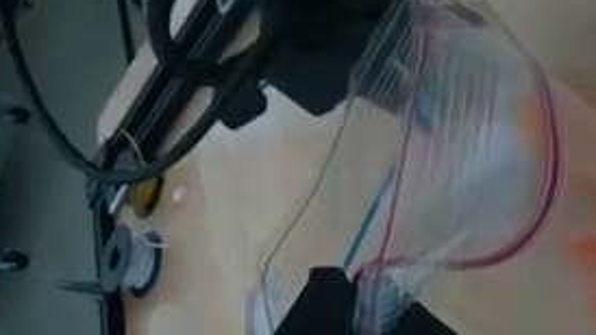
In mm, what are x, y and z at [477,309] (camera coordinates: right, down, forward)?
(93, 74, 365)

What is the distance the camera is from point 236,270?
0.567 meters

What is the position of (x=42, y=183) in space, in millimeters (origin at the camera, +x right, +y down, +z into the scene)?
(-1256, 81, 3456)

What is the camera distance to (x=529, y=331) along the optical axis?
33.8 cm

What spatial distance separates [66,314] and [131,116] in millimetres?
2222

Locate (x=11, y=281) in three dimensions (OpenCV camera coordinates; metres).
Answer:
(-1.396, 0.558, 3.422)

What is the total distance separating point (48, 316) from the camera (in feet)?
9.602

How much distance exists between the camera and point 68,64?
366.2 centimetres

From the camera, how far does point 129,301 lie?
715 mm

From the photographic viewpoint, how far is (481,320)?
36.1 centimetres

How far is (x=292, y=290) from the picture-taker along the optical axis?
0.500 m

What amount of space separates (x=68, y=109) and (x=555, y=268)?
337.9 centimetres

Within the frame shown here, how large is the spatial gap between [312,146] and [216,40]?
20.9 cm

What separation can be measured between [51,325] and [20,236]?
80.9 centimetres

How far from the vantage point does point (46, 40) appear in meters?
4.137

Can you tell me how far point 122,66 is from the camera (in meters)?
3.009

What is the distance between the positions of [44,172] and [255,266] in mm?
3175
